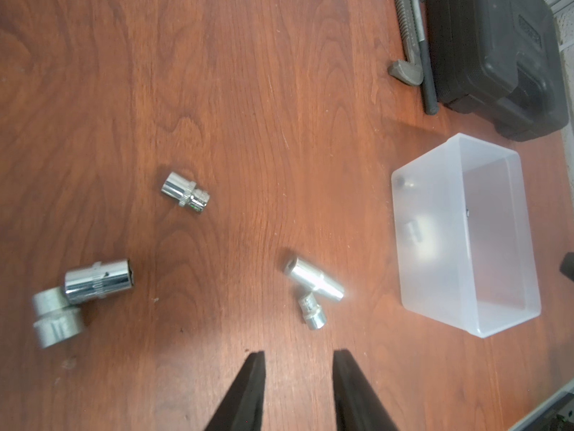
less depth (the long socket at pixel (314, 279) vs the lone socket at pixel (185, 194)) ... The lone socket.
